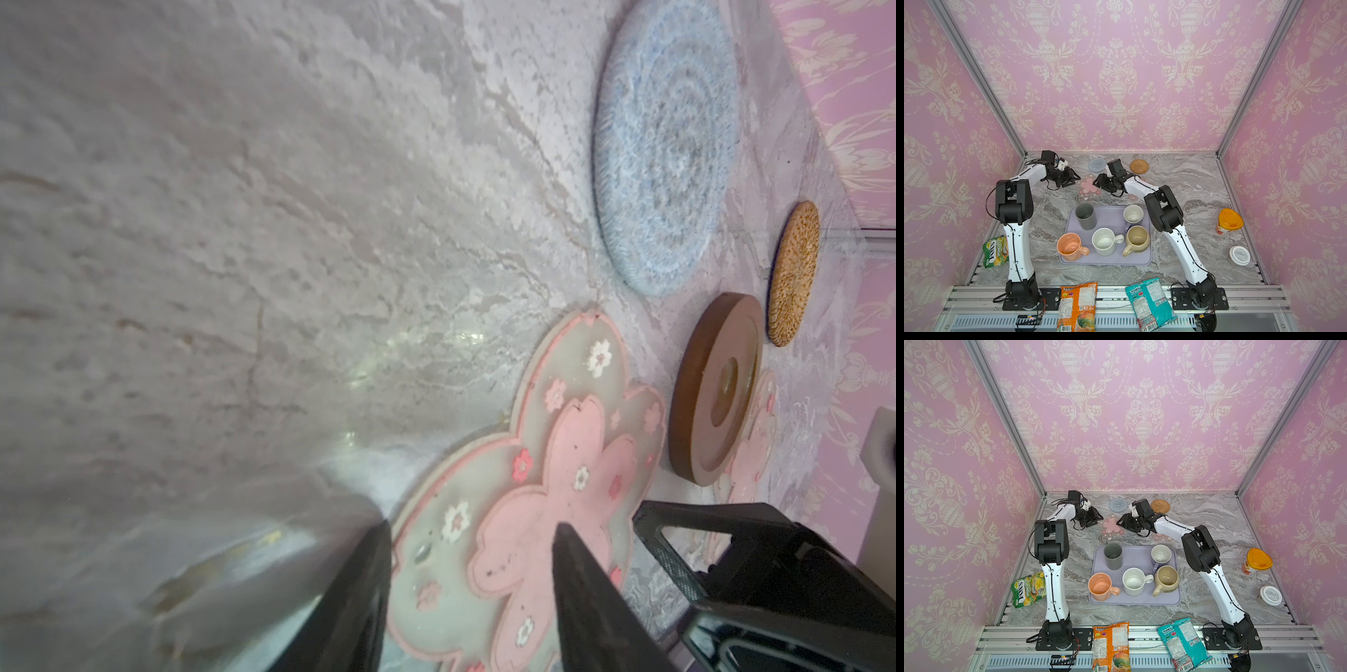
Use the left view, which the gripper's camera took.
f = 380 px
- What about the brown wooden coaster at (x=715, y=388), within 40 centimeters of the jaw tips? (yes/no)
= Yes
